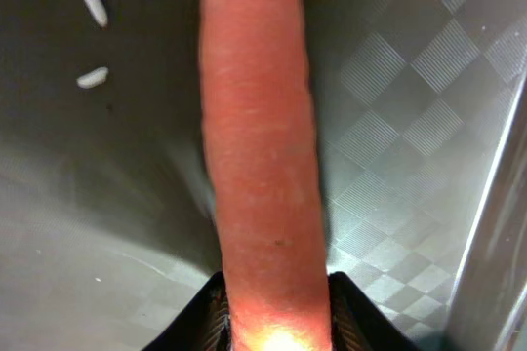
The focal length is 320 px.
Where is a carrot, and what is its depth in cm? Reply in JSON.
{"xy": [257, 122], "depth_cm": 6.1}
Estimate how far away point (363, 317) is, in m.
0.066
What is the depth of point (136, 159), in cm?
7.3
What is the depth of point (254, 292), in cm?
7.2
